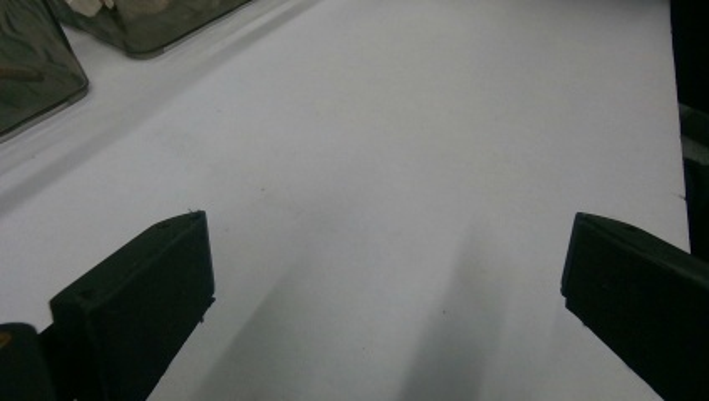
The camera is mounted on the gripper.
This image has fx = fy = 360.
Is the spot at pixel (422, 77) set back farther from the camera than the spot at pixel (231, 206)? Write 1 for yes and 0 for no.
1

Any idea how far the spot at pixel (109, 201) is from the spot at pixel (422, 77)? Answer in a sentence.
The Euclidean distance from the spot at pixel (109, 201) to the spot at pixel (422, 77) measures 0.16 meters.

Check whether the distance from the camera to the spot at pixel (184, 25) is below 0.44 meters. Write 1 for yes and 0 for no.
1

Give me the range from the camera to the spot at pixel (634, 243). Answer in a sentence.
The z-distance from the camera to the spot at pixel (634, 243) is 0.07 meters.

